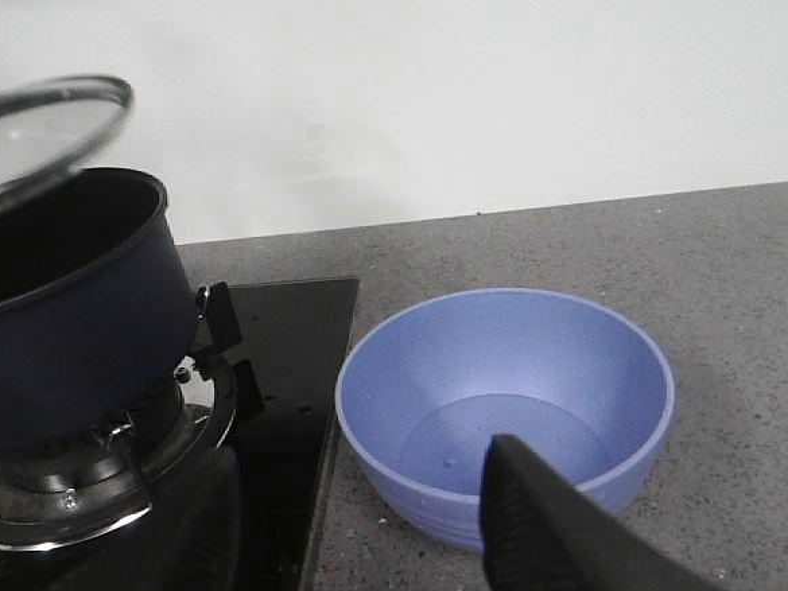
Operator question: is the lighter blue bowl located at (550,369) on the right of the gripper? Yes
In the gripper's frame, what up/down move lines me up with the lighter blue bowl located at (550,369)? 8.8 cm down.
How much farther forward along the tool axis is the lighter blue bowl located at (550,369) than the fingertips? Roughly 22.9 cm.
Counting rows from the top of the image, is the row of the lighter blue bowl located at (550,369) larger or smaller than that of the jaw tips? Smaller.
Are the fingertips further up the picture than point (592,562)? Yes.
